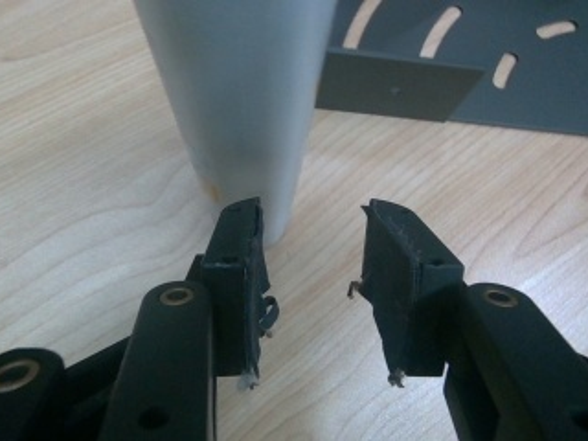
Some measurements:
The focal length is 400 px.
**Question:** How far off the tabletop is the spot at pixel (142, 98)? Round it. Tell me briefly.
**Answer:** Relative to the tabletop, the height of the spot at pixel (142, 98) is 0 centimeters.

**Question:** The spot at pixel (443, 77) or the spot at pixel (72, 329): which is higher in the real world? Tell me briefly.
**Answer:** The one that's higher is the spot at pixel (443, 77).

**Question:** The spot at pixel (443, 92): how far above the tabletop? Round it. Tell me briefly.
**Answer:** Relative to the tabletop, the height of the spot at pixel (443, 92) is 2 centimeters.

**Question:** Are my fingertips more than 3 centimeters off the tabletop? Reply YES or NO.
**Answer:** YES

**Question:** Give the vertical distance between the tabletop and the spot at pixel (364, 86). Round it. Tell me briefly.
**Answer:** The spot at pixel (364, 86) is 2 centimeters above the tabletop.

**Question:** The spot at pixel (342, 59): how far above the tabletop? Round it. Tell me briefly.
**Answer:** Relative to the tabletop, the height of the spot at pixel (342, 59) is 4 centimeters.

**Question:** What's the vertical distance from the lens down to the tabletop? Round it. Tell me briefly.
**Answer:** The camera is 17 centimeters above the tabletop.

